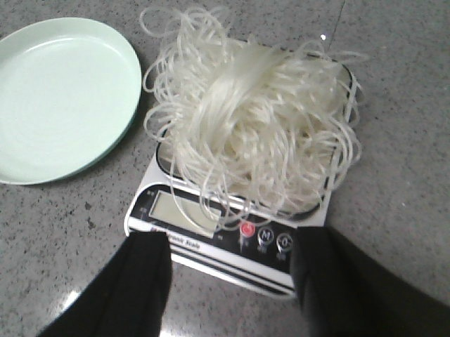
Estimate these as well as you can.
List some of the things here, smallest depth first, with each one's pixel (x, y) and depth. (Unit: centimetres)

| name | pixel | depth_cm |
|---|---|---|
| white noodle bundle | [268, 128] | 24.2 |
| digital kitchen scale | [254, 256] | 25.6 |
| light green plate | [70, 87] | 35.2 |

